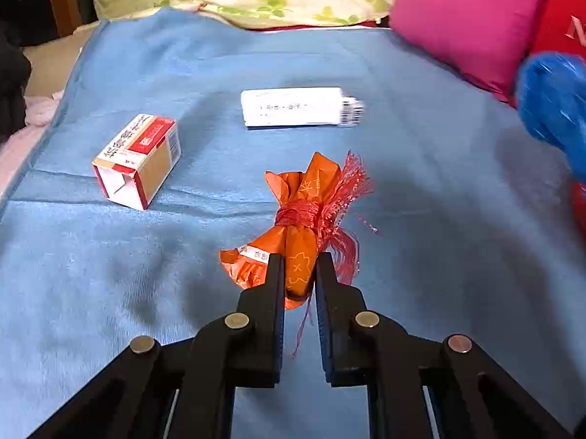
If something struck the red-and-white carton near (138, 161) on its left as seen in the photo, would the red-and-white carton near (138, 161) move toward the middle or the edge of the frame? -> The middle.
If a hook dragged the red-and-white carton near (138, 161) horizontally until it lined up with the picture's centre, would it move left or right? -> Right.
